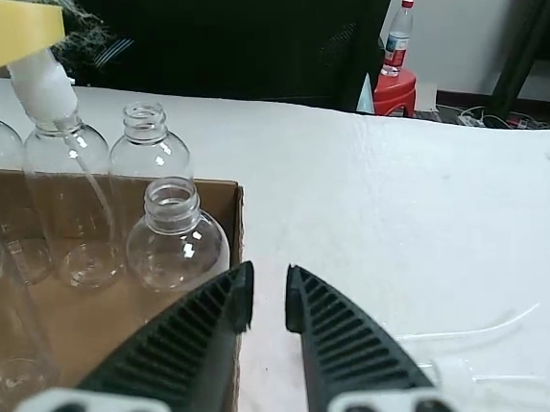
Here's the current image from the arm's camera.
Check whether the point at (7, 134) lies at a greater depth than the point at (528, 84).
No

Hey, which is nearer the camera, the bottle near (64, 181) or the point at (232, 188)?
The bottle near (64, 181)

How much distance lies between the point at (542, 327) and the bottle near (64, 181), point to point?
~0.285 meters

